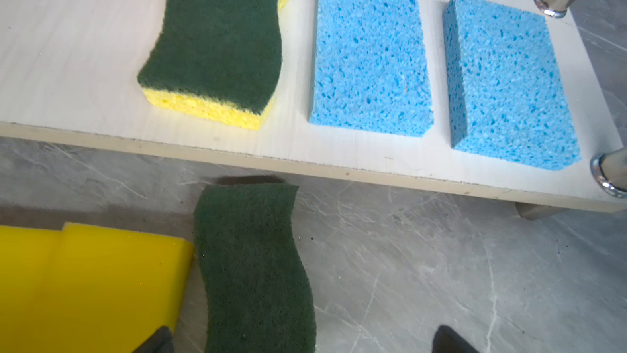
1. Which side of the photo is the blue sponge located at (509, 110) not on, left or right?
left
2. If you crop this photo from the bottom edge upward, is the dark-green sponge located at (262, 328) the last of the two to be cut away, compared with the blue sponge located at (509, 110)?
no
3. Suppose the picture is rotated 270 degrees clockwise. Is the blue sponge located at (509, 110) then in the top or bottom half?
top
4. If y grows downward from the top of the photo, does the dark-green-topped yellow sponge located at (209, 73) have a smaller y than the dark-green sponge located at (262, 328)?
yes
